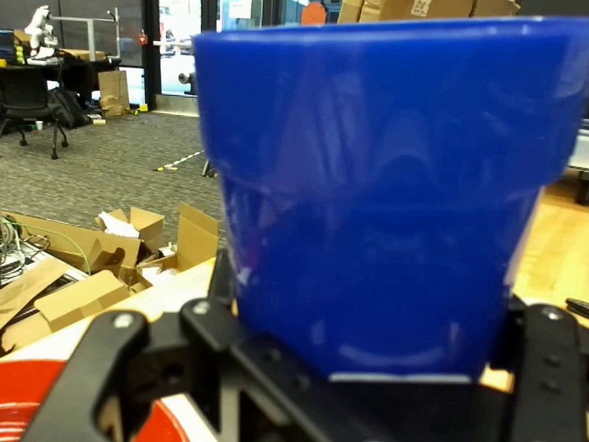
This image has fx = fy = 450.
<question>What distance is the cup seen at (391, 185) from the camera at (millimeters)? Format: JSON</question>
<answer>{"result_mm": 78}</answer>
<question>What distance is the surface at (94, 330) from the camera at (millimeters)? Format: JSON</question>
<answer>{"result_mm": 103}</answer>
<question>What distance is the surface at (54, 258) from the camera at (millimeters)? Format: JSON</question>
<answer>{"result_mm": 2288}</answer>
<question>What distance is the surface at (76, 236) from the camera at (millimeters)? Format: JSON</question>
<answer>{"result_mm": 2391}</answer>
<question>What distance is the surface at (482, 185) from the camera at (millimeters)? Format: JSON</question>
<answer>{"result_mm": 79}</answer>
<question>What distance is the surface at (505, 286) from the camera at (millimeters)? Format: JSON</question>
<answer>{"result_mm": 103}</answer>
